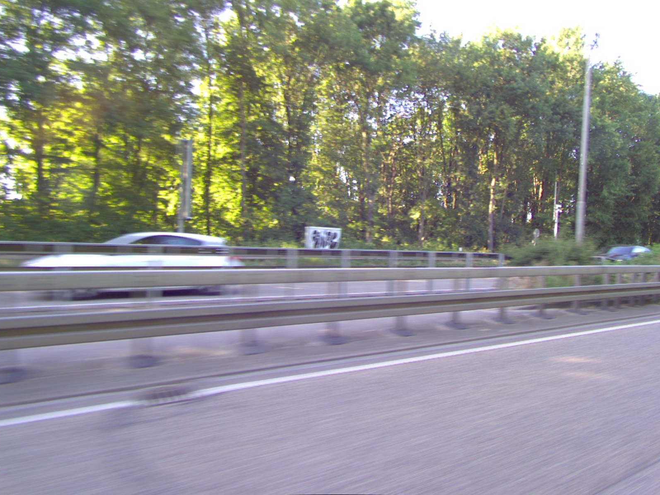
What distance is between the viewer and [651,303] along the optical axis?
10.8 meters

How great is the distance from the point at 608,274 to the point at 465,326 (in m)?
6.84

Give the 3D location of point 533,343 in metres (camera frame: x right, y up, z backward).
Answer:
(3.24, -1.47, -6.36)

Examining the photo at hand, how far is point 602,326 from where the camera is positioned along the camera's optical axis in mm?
7827

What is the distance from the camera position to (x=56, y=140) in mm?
19554

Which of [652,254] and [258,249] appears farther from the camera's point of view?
[652,254]

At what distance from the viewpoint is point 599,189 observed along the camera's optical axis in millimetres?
39421

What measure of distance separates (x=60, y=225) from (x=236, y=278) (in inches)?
699

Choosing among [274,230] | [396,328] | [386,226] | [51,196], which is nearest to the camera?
[396,328]

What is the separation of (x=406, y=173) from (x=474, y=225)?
560 inches

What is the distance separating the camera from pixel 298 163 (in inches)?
1058

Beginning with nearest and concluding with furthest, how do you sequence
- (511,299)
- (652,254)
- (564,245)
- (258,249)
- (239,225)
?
(511,299)
(258,249)
(564,245)
(652,254)
(239,225)

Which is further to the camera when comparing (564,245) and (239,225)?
(239,225)

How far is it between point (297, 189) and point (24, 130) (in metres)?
14.5

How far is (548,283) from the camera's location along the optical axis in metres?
10.2

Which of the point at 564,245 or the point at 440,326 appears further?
the point at 564,245

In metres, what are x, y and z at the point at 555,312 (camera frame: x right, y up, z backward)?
(5.05, -1.40, -8.95)

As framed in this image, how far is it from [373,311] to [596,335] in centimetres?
416

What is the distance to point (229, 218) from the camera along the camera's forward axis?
30.4 metres

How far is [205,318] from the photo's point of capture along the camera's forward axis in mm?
4978

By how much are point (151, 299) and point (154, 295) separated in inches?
67.2

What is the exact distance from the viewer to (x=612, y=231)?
145 ft

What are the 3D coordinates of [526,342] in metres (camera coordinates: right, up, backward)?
(3.16, -1.47, -6.42)
